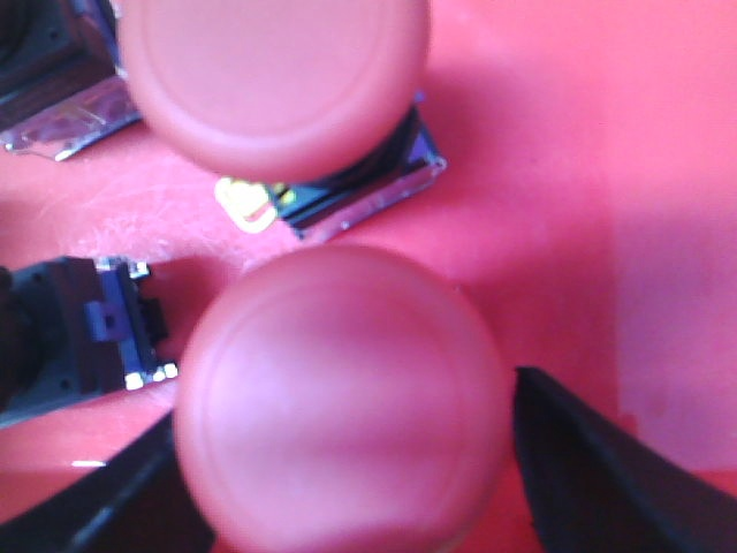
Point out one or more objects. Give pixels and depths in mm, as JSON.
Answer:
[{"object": "red button", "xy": [342, 398], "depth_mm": 62}, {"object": "red tray", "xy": [576, 173], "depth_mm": 138}]

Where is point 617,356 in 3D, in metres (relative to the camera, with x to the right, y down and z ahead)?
(0.059, 0.022, 0.134)

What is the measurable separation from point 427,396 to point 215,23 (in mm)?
49

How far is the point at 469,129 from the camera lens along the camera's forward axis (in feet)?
0.461

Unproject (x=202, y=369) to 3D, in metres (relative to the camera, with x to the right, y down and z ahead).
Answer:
(-0.018, 0.012, 0.065)

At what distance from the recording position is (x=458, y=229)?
0.457 feet

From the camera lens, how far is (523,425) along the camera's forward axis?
109 mm

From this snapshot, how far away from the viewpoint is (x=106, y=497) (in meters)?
0.074

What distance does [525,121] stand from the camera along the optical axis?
0.140 metres

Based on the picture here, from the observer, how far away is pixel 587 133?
5.46 inches

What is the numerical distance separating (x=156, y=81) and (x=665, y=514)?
78 mm

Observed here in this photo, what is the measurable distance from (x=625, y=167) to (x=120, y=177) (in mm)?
126

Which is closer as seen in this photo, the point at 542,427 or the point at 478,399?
the point at 478,399

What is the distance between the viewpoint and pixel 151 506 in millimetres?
77

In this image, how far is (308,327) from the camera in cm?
6.4

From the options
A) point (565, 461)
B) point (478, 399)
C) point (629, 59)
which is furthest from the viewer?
point (629, 59)

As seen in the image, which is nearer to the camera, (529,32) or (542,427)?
(542,427)
